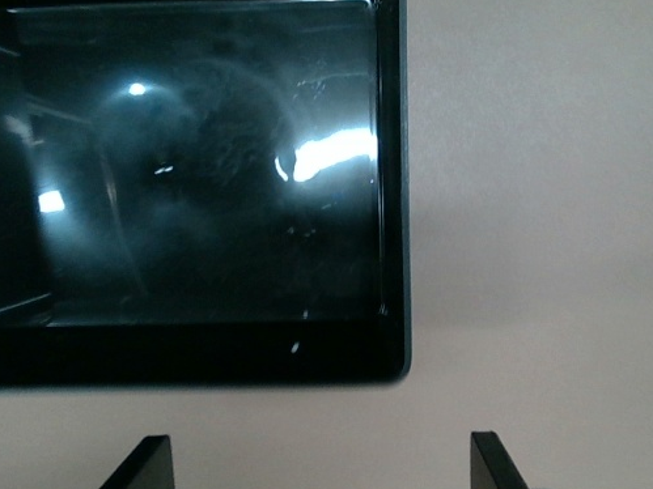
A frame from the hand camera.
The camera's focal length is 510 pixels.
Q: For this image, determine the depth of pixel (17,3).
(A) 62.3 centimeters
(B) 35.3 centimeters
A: (B) 35.3 centimeters
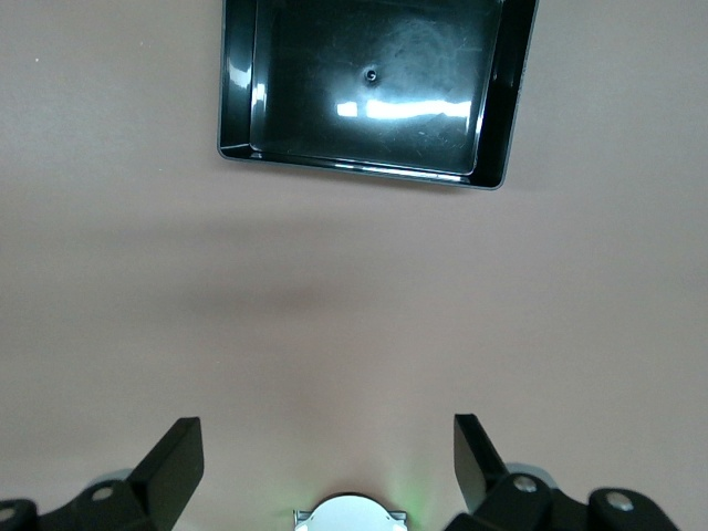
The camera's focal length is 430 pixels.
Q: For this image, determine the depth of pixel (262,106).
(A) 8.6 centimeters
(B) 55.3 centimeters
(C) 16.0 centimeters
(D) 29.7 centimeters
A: (B) 55.3 centimeters
